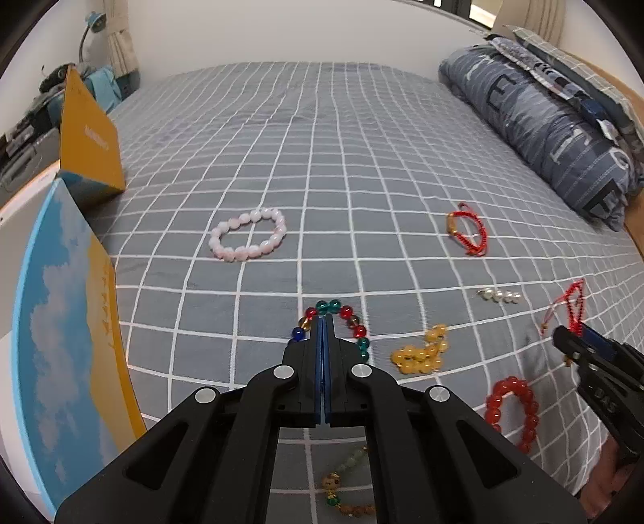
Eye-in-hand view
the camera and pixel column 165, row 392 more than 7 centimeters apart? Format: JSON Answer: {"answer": true}
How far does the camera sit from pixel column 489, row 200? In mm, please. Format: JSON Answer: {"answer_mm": 322}
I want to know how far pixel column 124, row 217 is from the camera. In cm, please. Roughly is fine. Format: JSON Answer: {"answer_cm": 24}
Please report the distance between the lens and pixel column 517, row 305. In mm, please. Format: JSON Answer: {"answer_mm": 199}
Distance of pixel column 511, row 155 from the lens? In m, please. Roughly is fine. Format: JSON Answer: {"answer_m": 0.53}
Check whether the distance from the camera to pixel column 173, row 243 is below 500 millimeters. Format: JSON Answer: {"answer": true}
